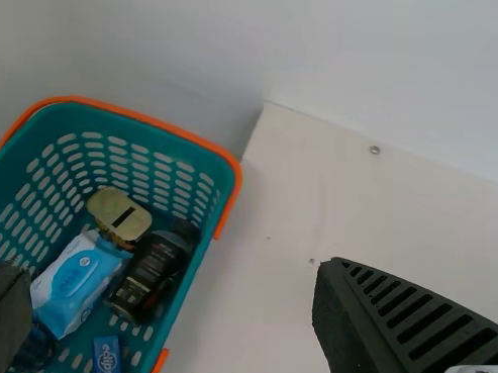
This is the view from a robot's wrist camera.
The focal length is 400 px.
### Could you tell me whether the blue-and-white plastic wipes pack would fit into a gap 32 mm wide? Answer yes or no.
no

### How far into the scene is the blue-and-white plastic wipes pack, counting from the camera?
523 mm

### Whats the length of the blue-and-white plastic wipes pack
141 mm

